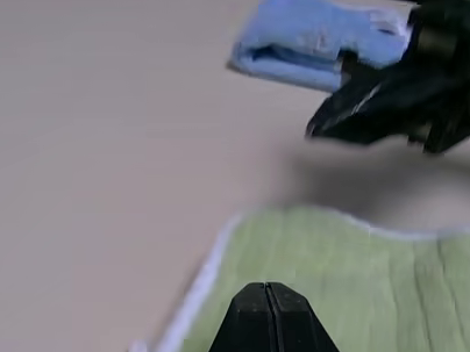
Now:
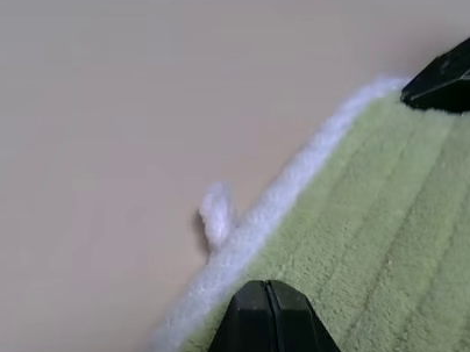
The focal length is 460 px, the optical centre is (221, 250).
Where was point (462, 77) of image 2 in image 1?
moved
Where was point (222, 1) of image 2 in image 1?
[109, 150]
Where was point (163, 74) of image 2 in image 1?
[73, 228]
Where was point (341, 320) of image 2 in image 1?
out of view
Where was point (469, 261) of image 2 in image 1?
hidden
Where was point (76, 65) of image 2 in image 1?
out of view
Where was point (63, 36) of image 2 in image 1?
out of view
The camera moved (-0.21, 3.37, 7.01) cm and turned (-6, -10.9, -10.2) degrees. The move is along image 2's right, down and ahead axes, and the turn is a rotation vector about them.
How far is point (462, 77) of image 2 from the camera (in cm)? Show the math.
In image 1: it moved, so can't triangulate
Estimated depth: about 18.1 cm
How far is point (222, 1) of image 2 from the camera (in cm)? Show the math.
In image 1: (109, 150)
Lens distortion: small
With the camera's turn undone = (109, 150) rotated by (6, 10.9, 10.2) degrees = (220, 91)
Disparity in y = 91 - 1 = 90 px
Pixels from centre = 91 - 250 = -159 px
Depth = (focal length * move down - pixels from centre * move ahead) / disparity = (460 * 3.37 - (-159) * 7.01) / 90 = (1550.2 - (-1114.59)) / 90 = 2664.79 / 90 = 29.6 cm
